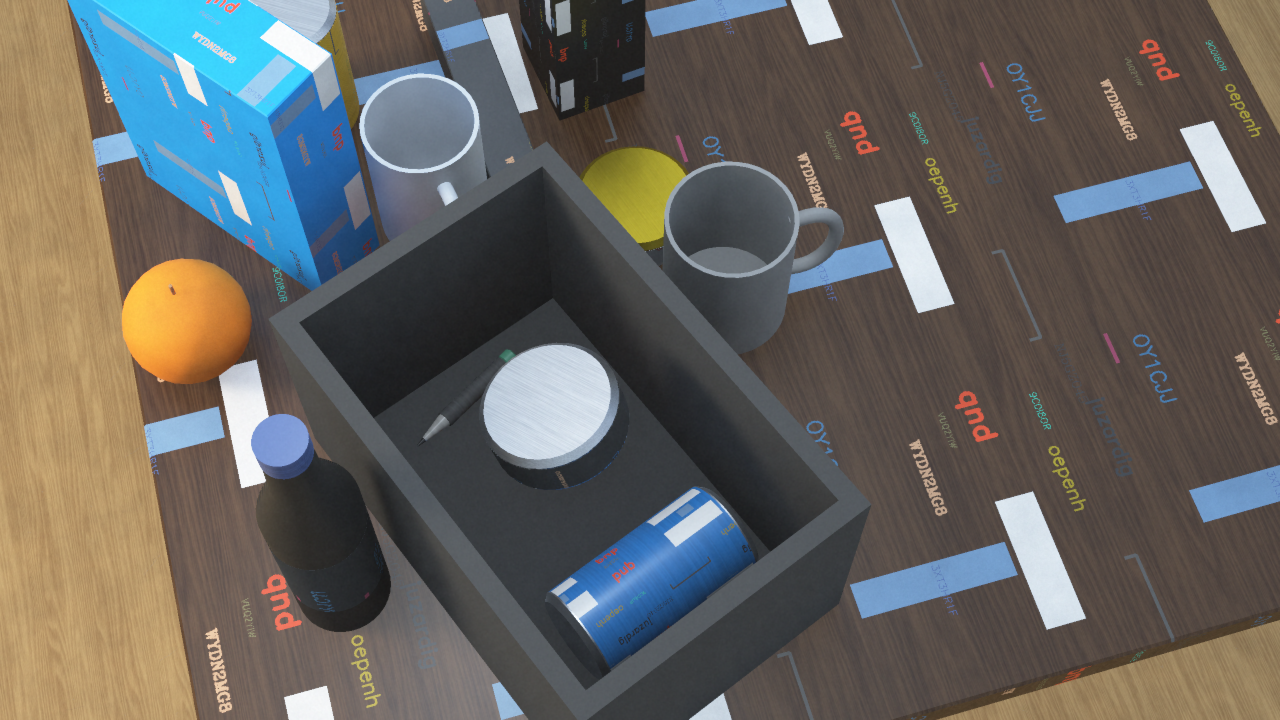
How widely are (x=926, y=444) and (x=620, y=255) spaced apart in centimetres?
26.8

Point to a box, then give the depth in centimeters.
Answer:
(238, 125), 106.0 centimeters

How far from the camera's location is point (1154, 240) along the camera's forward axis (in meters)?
1.24

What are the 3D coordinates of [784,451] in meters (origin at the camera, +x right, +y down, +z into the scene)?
(0.082, 0.052, 1.001)

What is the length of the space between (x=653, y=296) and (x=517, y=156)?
0.767ft

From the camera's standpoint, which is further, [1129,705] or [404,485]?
[1129,705]

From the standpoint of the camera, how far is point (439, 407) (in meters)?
1.18

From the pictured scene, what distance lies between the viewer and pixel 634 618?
1.05 meters

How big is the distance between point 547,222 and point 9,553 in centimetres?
124.5

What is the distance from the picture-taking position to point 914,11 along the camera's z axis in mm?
1332

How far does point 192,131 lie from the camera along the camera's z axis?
1123 mm

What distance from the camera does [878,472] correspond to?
1.16 m

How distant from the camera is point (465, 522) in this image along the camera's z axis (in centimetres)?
114.4

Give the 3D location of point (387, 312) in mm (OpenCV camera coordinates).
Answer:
(-154, -29, 1080)

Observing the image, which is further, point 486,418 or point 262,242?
point 262,242

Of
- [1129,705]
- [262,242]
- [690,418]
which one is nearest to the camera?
[690,418]

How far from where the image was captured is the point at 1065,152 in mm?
1277

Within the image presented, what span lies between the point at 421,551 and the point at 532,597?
0.10 meters
